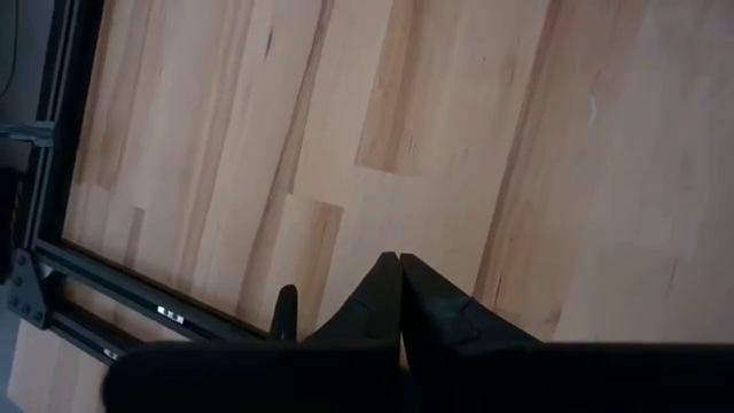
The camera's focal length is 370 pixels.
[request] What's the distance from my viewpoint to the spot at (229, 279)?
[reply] 0.280 m
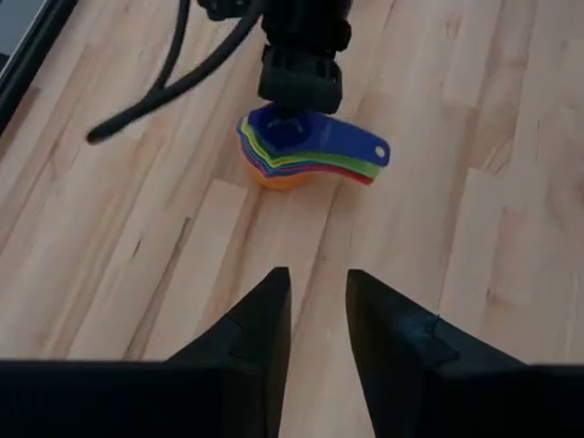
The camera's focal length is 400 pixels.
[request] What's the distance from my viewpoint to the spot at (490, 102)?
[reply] 0.479 m
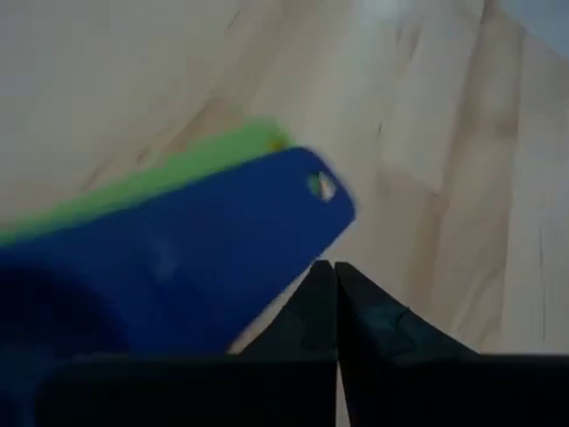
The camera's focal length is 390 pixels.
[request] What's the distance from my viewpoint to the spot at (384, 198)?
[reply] 0.201 m
